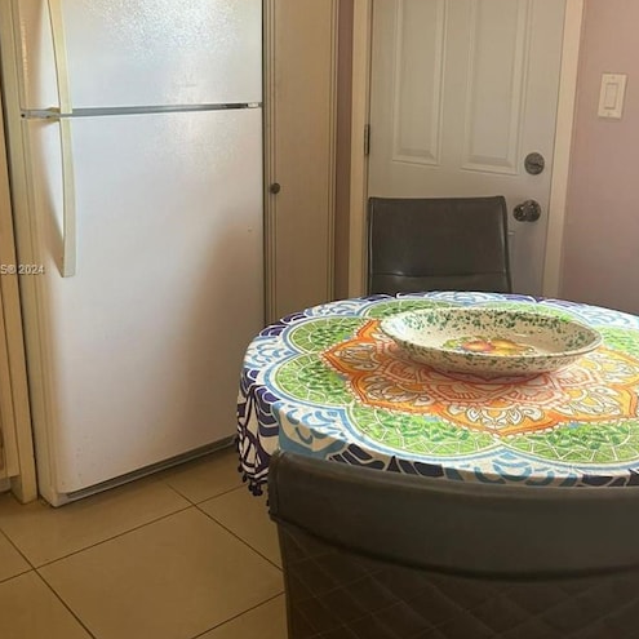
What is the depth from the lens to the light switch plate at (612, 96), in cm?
227.7
